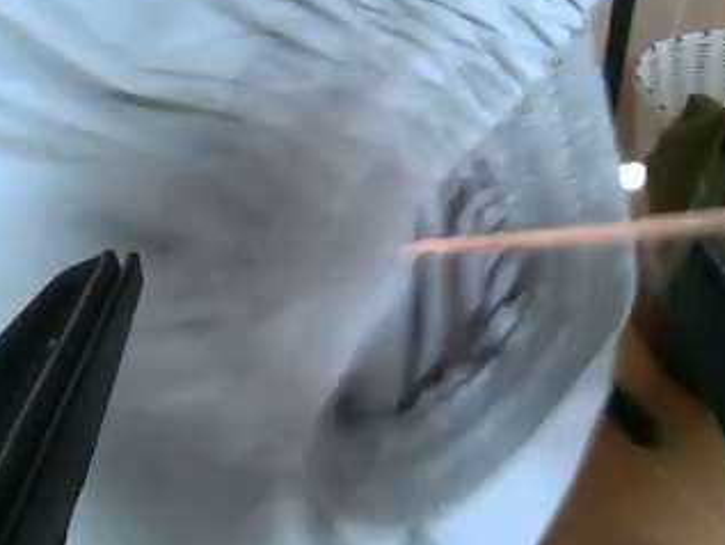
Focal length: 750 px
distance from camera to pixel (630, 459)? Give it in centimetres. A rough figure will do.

112 centimetres

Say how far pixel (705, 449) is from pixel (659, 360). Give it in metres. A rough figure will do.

0.15 metres

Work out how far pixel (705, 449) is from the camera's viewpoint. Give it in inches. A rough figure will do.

44 inches

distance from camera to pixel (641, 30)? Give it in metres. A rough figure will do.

1.13 metres

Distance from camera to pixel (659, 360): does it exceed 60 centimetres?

Yes

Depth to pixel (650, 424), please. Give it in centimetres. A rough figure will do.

114 centimetres

